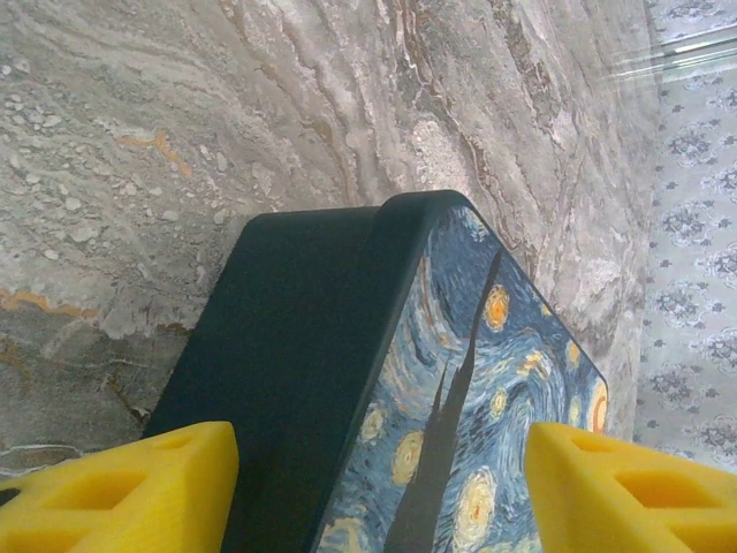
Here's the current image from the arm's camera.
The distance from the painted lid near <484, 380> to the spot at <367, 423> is 4.6 cm.
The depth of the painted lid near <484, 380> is 12.0 cm.
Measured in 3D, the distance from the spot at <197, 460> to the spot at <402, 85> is 18.1 cm.
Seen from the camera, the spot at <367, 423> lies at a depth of 8.6 cm.
